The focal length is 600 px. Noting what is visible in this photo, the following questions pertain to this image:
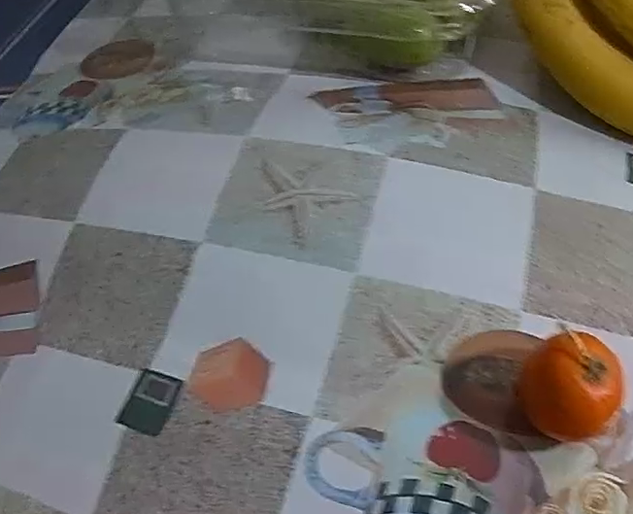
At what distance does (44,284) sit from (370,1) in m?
0.203

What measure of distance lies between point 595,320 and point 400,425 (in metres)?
0.089

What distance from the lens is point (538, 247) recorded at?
23.6cm

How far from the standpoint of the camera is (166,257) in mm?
251

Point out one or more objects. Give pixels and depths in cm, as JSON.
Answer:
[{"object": "lone orange", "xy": [571, 384], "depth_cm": 17.3}, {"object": "checkered bench", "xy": [278, 275], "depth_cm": 24.0}]

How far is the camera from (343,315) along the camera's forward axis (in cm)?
22.7

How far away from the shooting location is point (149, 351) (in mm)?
227

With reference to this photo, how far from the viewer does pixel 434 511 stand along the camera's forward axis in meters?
0.182

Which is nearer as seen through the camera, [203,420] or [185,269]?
[203,420]

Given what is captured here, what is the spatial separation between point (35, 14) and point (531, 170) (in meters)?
0.393

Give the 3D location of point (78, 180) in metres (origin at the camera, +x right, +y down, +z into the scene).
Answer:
(-0.118, -0.042, 0.283)

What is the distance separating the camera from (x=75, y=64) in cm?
35.8

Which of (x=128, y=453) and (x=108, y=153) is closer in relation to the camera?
(x=128, y=453)

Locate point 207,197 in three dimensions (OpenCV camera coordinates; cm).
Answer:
(-4.9, -2.7, 26.6)

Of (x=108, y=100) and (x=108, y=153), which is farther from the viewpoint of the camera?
(x=108, y=100)

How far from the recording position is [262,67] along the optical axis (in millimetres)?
326

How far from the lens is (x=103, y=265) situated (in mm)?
253

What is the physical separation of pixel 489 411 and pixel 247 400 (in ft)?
0.289
